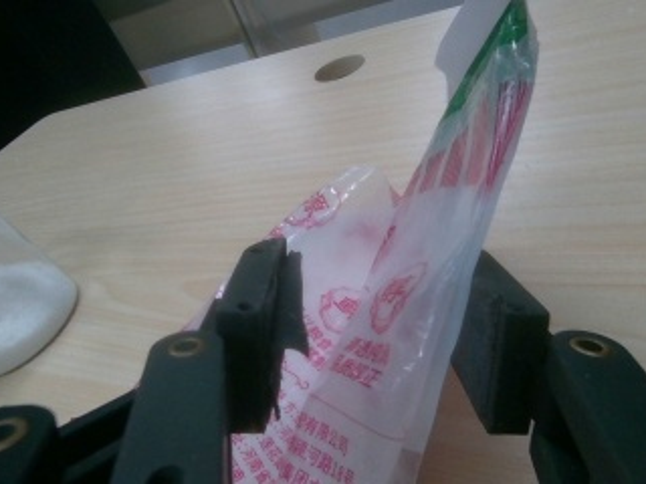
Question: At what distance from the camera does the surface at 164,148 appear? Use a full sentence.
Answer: Measured from the camera, the surface at 164,148 is 42.4 cm away.

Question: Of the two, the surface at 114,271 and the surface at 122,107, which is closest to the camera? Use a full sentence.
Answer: Between the surface at 114,271 and the surface at 122,107, the one that comes first in depth is the surface at 114,271.

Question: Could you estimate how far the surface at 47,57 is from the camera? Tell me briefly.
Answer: The surface at 47,57 is at a depth of 123.5 cm.

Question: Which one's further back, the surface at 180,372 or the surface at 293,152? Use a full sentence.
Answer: Seen from the camera, of the surface at 180,372 and the surface at 293,152 the further one is the surface at 293,152.

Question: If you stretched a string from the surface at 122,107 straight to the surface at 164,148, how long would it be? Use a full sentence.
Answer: The surface at 122,107 and the surface at 164,148 sit about 19.9 cm from each other.

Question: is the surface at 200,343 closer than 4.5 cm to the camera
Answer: no

